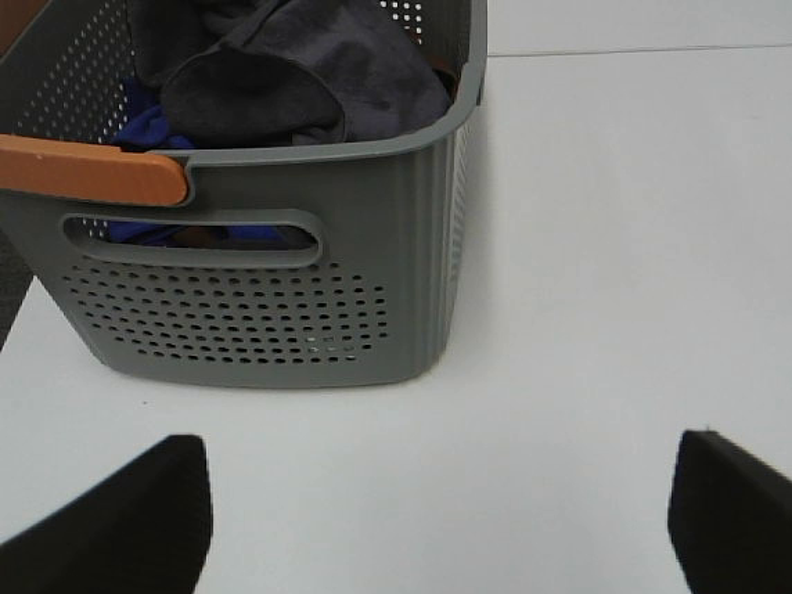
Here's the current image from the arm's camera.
- TCP lateral offset to the grey perforated basket near (x=265, y=297): 87 millimetres to the left
- the dark charcoal-grey towel near (x=298, y=76) position wrt fingertips: 84 millimetres to the left; 52 millimetres up; 354 millimetres forward
- EE vertical move in image to aim at the orange-brown handle near (x=90, y=172): Up
- lateral move to align with the orange-brown handle near (x=90, y=172): 141 millimetres to the left
- fingers to the orange-brown handle near (x=90, y=172) forward along the approach axis: 184 millimetres
